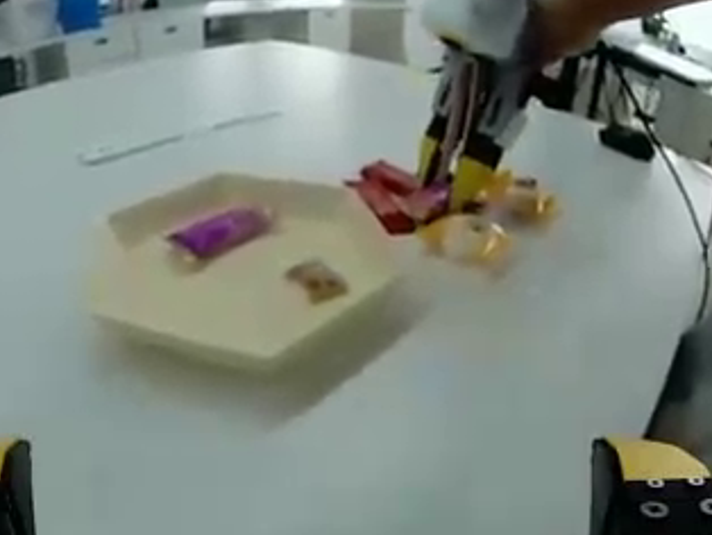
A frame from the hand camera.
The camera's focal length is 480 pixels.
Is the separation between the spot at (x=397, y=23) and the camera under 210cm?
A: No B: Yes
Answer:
A
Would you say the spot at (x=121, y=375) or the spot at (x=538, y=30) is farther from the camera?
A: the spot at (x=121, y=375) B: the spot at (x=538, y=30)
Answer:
B
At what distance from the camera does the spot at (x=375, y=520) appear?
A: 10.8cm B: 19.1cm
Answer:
B
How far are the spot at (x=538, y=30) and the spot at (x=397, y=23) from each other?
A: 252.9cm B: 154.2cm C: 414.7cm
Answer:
C
